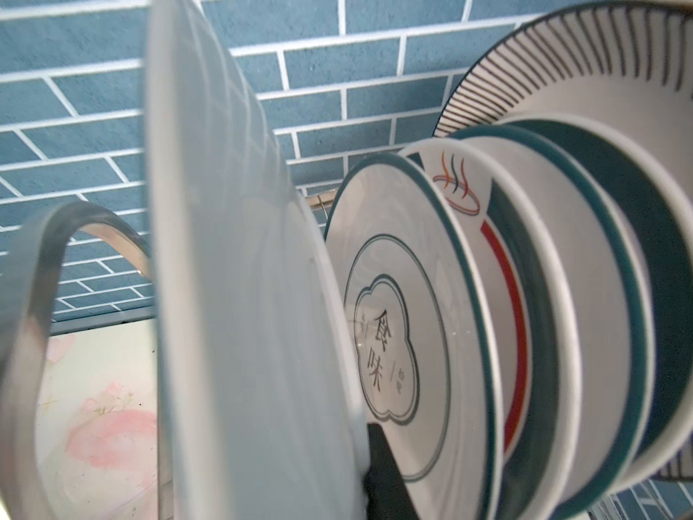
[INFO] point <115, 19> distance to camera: 24.6cm
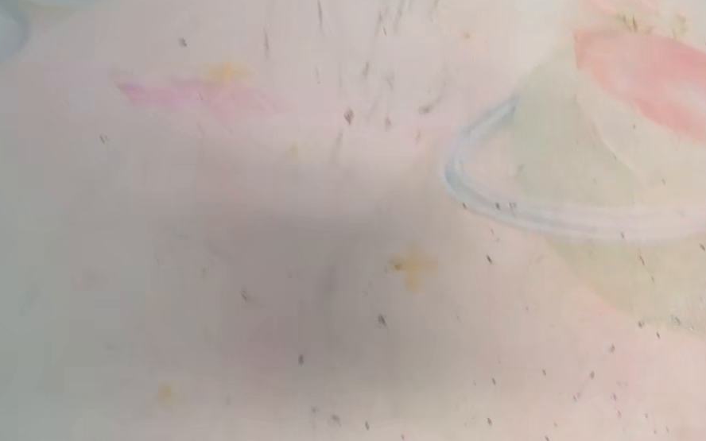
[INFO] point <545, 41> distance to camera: 31.4cm
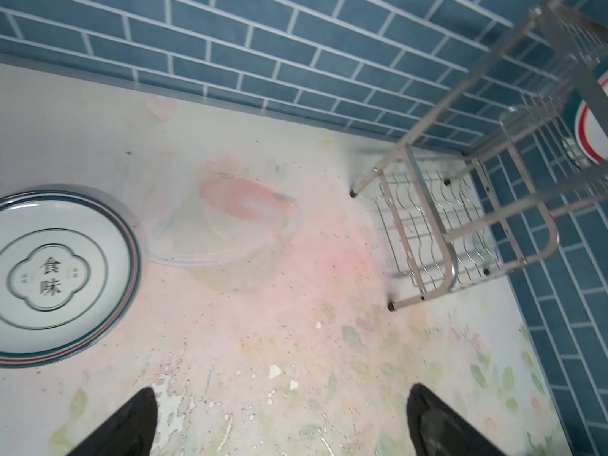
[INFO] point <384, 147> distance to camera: 65.1cm
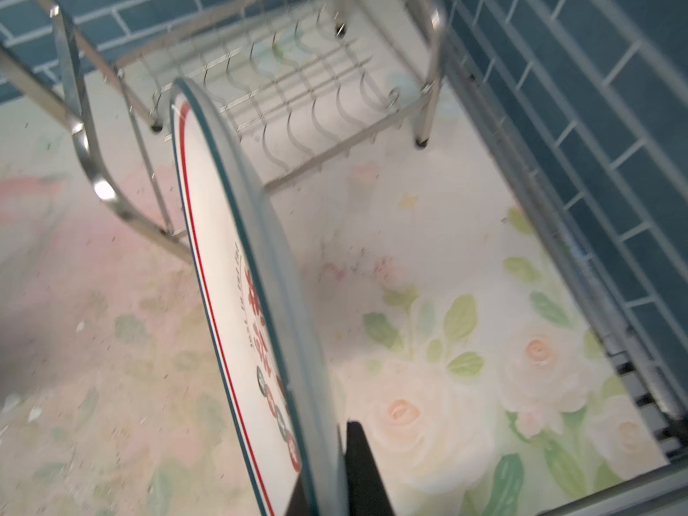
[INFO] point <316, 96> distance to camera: 42.8cm
